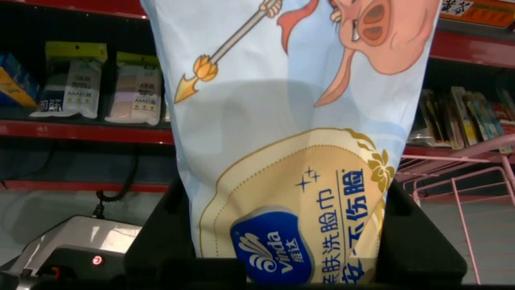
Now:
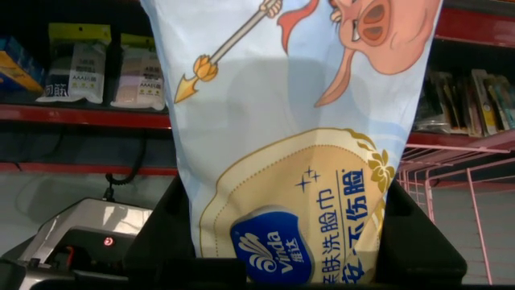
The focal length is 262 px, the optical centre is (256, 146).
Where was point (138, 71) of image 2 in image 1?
[133, 87]
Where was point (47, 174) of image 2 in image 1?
[35, 192]
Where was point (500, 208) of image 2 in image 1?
[487, 220]
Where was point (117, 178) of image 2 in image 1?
[108, 195]
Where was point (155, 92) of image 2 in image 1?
[150, 107]
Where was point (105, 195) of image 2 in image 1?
[95, 212]
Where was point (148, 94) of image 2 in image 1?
[143, 109]
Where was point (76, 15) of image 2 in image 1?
[74, 34]
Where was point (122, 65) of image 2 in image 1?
[117, 82]
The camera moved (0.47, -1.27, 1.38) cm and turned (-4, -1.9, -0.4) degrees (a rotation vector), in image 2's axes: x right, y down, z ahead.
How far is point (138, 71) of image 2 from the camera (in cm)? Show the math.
In image 1: (133, 87)
Lens distortion: small
Without the rotation = (133, 87) rotated by (4, 1.9, 0.4) degrees = (142, 68)
Disparity in x = 142 − 138 = 4 px, too small to triangulate
Depth by eye ≈ 68.9 cm
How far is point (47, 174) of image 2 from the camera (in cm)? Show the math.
In image 1: (35, 192)
Lens distortion: small
Without the rotation = (35, 192) rotated by (4, 1.9, 0.4) degrees = (51, 171)
Disparity in x = 51 − 47 = 4 px, too small to triangulate
Depth by eye ≈ 102.5 cm
